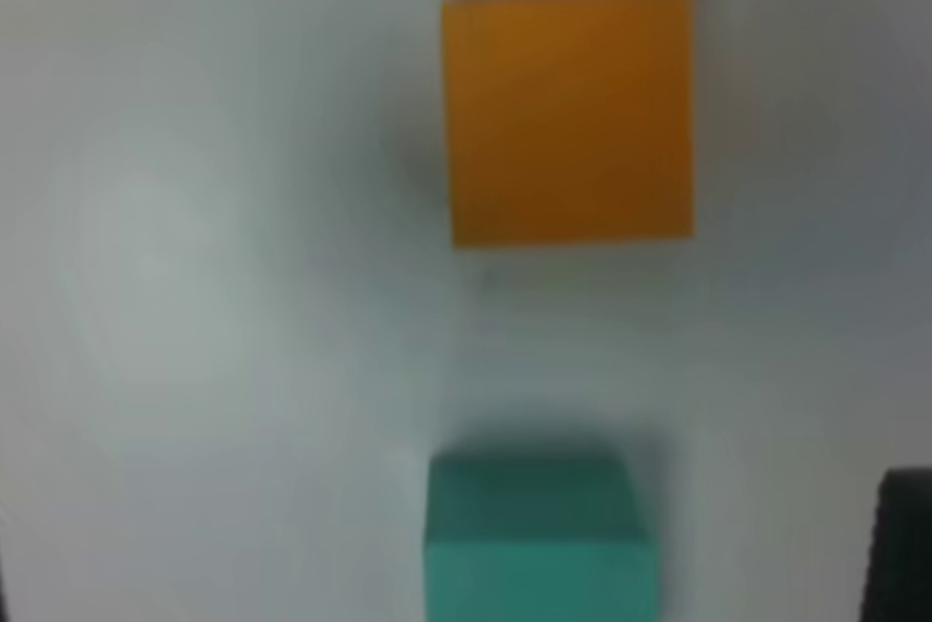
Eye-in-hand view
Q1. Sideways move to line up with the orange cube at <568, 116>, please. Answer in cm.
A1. 3.1 centimeters right, roughly.

